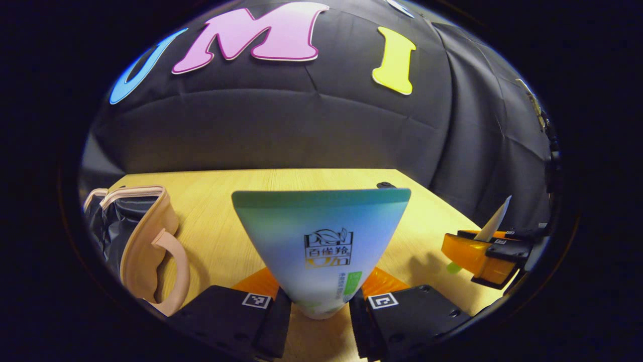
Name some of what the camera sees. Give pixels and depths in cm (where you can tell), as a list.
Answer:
- blue-green tube [321, 242]: 5.3 cm
- counter [208, 214]: 24.3 cm
- pink suitcase [143, 242]

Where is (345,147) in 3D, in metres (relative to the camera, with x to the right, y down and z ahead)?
(0.069, -0.114, 0.429)

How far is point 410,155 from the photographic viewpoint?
1.620 ft

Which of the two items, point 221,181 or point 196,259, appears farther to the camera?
point 221,181

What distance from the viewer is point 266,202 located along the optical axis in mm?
48

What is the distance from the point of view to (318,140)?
15.69 inches

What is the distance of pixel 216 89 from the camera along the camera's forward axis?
242 millimetres

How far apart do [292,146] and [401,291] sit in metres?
0.394

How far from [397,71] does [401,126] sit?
0.653 feet

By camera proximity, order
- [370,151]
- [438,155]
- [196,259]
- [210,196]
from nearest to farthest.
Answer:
[196,259] → [210,196] → [370,151] → [438,155]

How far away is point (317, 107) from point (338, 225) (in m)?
0.361

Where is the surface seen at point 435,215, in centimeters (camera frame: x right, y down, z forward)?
(28.2, 8.8, 31.2)

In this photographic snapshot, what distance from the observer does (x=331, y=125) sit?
1.234 ft

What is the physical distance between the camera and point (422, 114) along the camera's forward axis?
1.348 ft

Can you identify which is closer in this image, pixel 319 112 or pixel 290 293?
pixel 290 293

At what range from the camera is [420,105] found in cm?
38.8

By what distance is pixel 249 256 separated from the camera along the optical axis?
0.184 meters

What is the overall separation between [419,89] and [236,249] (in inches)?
25.36
